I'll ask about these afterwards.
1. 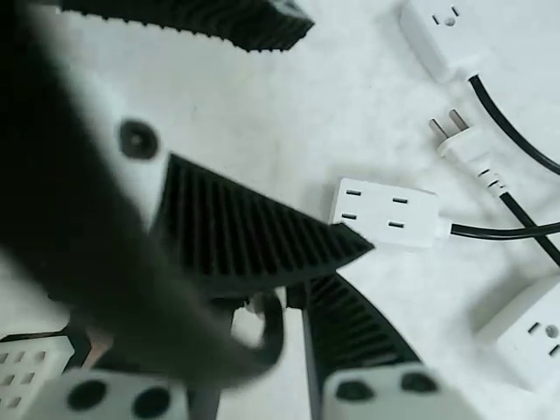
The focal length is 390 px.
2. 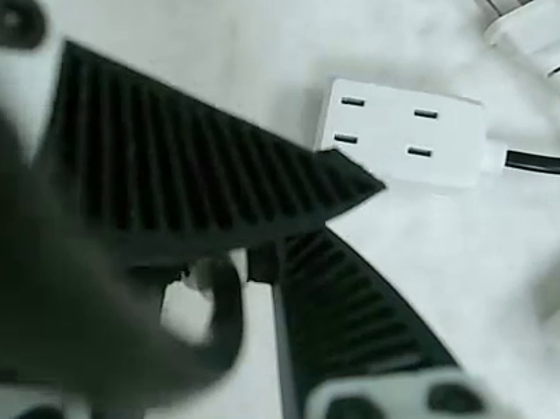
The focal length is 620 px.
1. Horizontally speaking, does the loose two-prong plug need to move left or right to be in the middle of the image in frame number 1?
left
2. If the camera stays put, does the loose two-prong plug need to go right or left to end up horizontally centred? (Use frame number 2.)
left
